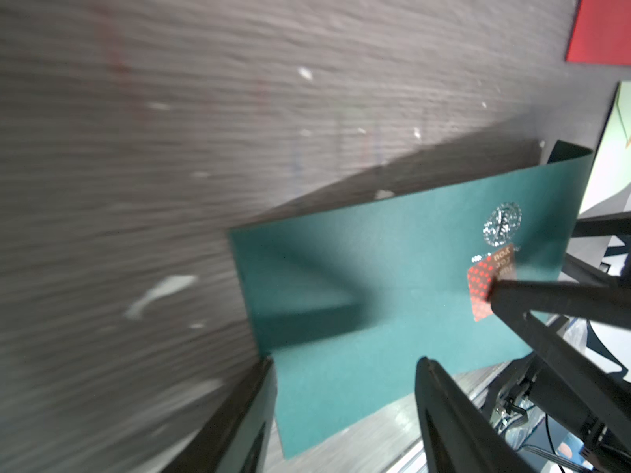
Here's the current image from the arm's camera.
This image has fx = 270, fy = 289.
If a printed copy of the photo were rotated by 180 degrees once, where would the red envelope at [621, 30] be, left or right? left
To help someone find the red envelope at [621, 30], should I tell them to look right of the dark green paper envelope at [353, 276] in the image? yes
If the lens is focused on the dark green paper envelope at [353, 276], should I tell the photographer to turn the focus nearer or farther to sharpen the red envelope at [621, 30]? farther
